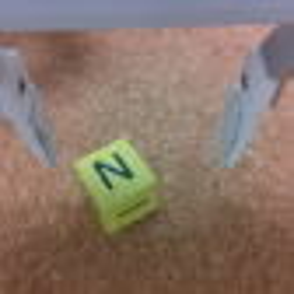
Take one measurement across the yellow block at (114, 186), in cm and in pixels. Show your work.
True size ~ 3.4 cm
Opposite edges: (93, 197), (149, 169)
Apparent size = sqrt((149 - 93)**2 + (197 - 169)**2) = 63 px
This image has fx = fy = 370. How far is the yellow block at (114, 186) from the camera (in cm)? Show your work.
Depth = focal length * true size / apparent size = 370 * 3.4 / 63 = 20.0 cm
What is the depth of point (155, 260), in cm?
20.8
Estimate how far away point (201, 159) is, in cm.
24.7
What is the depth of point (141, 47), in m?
0.311
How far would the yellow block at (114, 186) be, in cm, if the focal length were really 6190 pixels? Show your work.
Depth = focal length * true size / apparent size = 6190 * 3.4 / 63 = 334.1 cm
